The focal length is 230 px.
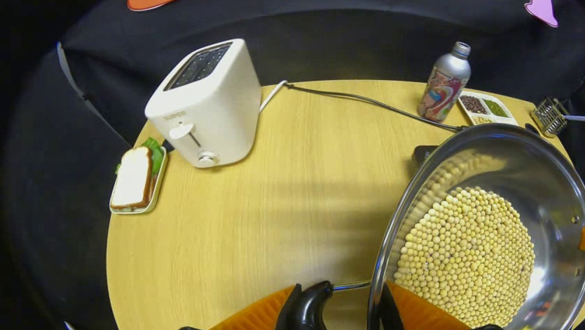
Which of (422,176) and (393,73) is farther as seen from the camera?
(393,73)

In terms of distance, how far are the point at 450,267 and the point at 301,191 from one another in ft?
0.747

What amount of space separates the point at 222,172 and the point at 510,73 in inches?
32.81

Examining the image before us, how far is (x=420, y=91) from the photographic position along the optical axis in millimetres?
418

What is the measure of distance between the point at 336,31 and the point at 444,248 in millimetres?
494

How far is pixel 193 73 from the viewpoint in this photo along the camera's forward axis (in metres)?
0.293

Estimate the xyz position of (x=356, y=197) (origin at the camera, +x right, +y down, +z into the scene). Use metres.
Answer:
(0.090, 0.051, 0.301)

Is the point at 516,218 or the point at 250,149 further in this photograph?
the point at 250,149

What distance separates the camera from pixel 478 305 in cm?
10.2

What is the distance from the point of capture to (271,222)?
302 mm

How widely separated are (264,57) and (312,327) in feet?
1.779

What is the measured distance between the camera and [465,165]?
132mm

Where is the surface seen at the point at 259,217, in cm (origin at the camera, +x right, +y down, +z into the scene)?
(-4.9, 8.2, 30.9)

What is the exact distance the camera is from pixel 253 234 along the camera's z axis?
296 mm

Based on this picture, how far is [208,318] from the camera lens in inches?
9.25

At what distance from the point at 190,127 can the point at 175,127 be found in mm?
26

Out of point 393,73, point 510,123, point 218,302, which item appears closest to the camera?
point 218,302

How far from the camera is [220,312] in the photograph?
0.238 meters

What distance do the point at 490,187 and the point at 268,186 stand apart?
0.287m

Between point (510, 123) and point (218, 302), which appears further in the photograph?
point (510, 123)

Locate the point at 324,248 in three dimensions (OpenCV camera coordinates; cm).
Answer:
(3.7, 12.1, 26.8)

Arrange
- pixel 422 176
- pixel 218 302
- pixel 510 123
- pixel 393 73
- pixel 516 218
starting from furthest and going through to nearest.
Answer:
pixel 393 73, pixel 510 123, pixel 218 302, pixel 516 218, pixel 422 176

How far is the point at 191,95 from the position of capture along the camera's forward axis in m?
0.250
